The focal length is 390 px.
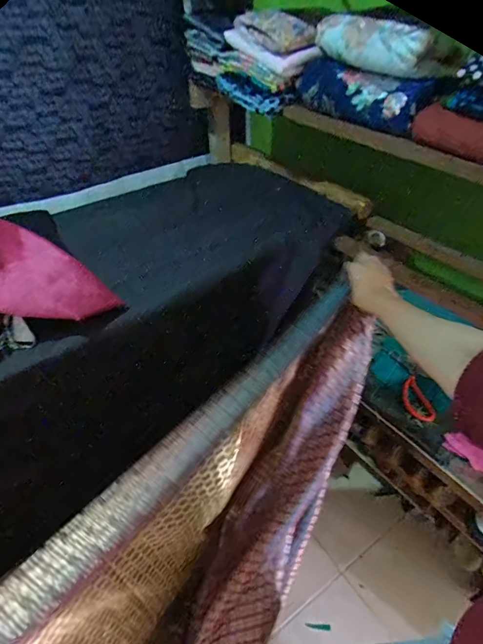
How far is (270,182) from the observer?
105.2cm

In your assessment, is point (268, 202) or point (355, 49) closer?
point (355, 49)

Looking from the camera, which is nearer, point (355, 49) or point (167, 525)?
point (167, 525)

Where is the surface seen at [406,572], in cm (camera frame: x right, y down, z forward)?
(46.2, 70.2, 108.5)

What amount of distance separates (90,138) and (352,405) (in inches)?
37.94

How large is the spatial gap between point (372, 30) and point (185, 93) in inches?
22.01

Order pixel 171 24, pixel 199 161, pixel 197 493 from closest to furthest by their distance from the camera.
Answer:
1. pixel 197 493
2. pixel 171 24
3. pixel 199 161

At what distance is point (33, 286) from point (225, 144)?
854mm

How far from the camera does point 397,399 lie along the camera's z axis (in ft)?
2.73

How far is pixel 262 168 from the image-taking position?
3.645 feet

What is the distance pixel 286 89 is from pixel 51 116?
58.9cm

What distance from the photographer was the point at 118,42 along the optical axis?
3.201 feet

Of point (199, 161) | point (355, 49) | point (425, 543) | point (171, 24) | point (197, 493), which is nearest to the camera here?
point (197, 493)

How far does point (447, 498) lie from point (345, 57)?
3.133 ft

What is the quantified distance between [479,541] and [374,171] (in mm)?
824

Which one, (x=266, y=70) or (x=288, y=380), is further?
(x=266, y=70)

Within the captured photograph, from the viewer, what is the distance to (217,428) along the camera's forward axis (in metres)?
0.40

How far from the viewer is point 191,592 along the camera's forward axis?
91.5 centimetres

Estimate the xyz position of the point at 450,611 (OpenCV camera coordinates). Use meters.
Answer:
(0.548, 0.757, 1.013)

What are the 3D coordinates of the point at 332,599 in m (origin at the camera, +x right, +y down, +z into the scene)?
(0.258, 0.785, 1.094)

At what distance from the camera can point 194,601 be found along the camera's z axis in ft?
3.05

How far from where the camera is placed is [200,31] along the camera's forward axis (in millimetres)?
944

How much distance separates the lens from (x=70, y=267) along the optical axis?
67.0cm
